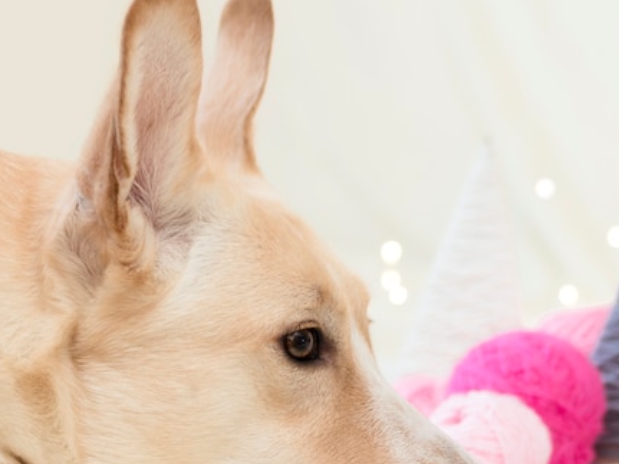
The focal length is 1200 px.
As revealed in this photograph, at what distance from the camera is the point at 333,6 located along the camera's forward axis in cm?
419

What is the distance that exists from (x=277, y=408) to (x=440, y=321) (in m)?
1.14

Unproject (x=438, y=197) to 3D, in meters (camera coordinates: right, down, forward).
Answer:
(0.44, -0.12, 4.11)

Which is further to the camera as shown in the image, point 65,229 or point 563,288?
point 563,288

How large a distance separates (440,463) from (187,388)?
301mm

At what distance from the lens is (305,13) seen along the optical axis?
13.8 feet

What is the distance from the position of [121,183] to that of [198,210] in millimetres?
148

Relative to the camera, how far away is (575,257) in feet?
12.5

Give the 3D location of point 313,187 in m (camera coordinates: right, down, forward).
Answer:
(0.01, -0.15, 4.16)

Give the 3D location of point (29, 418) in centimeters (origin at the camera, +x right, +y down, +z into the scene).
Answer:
(-31, 21, 134)

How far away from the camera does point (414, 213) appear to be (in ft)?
13.5

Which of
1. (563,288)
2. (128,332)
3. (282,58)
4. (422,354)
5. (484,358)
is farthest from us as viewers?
(282,58)

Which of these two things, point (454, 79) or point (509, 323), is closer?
point (509, 323)

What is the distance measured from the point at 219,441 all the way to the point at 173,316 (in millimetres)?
153

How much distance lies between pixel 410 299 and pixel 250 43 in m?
2.01

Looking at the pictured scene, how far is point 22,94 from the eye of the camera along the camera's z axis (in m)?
3.74

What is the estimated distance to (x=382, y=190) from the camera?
4.15m

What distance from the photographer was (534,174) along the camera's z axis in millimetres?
3914

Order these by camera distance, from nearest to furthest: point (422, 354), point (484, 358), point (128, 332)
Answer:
point (128, 332)
point (484, 358)
point (422, 354)

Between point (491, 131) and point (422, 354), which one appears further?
point (491, 131)

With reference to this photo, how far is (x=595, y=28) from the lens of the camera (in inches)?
153

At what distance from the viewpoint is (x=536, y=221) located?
3878mm

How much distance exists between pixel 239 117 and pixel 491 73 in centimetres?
229
